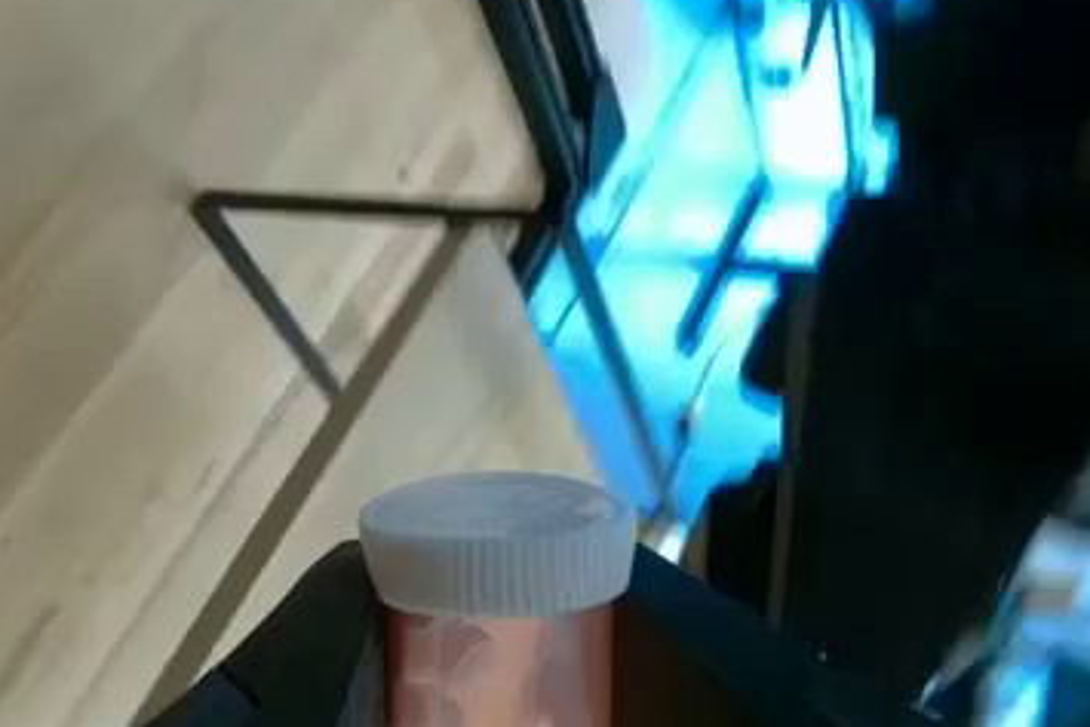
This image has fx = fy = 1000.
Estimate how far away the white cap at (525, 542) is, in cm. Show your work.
Real span ~ 2.4 cm
Endpoints: (364, 548), (634, 538)
Span in pixels = sqrt((634 - 364)**2 + (548 - 538)**2) = 270 px
Distance from the camera = focal length * real span / span in pixels = 1000 * 2.4 / 270 = 8.9 cm
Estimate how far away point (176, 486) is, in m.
0.45
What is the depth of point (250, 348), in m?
0.48
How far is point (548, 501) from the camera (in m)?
0.10
